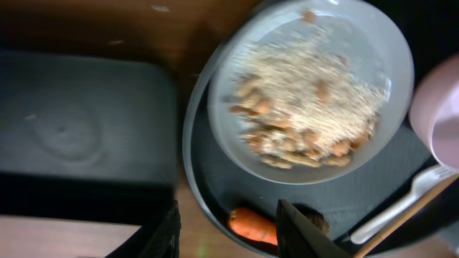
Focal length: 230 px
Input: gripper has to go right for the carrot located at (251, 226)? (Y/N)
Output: Y
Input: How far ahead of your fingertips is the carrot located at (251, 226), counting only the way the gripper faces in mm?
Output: Approximately 132 mm
